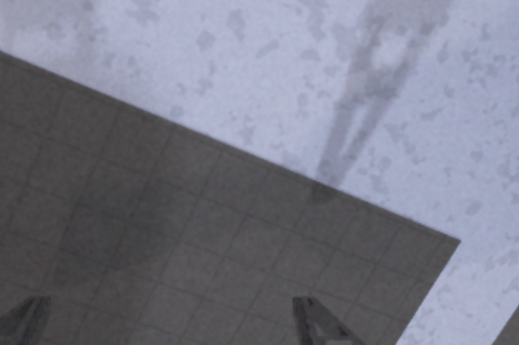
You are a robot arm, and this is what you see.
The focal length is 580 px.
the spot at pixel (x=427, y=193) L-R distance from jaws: Right by 3 inches.
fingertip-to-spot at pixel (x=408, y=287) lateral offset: Right by 3 inches.
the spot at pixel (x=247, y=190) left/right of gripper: Right.
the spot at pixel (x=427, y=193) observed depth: 7 inches.
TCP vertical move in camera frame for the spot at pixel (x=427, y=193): Up.
